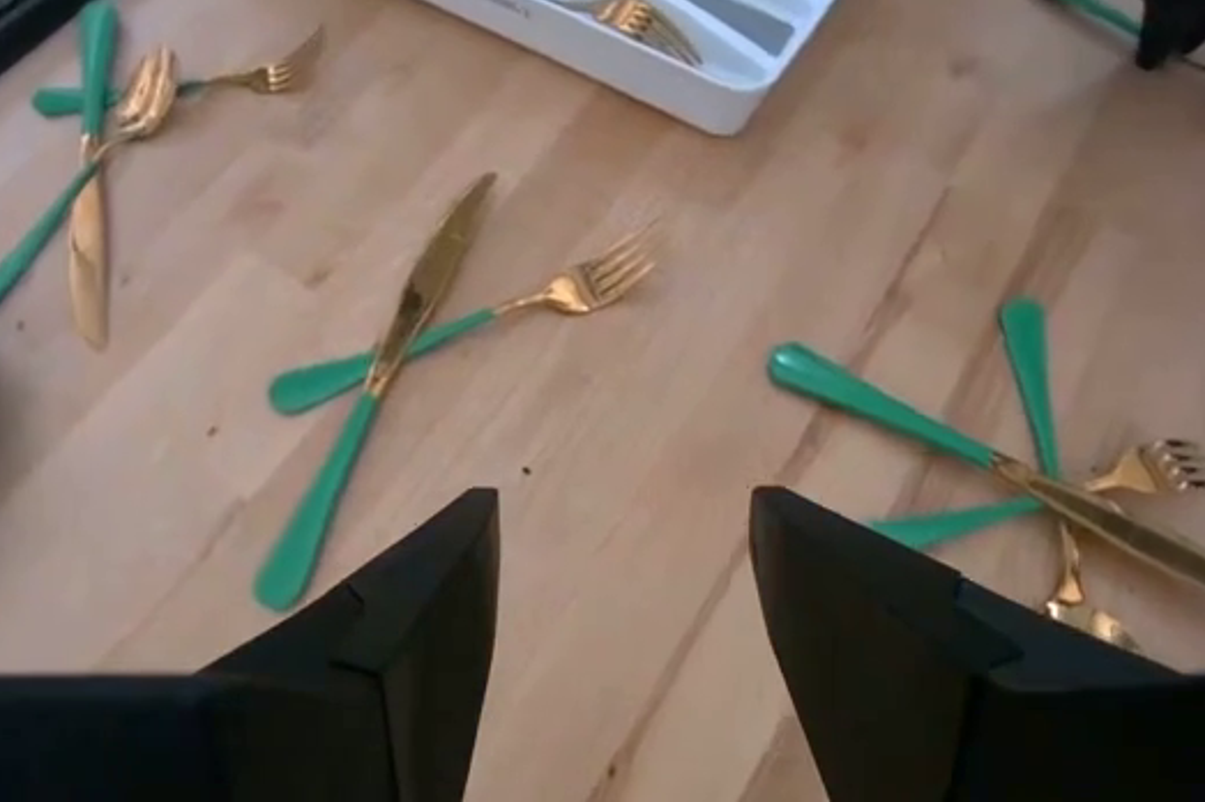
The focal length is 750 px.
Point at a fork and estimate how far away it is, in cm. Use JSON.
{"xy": [588, 286], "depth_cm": 36.3}
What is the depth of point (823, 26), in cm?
43.1
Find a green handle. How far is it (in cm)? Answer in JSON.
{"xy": [282, 581], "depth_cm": 31.0}
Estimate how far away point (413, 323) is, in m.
0.356
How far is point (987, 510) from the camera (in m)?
0.313
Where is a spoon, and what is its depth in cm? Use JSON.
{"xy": [148, 97], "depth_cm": 41.0}
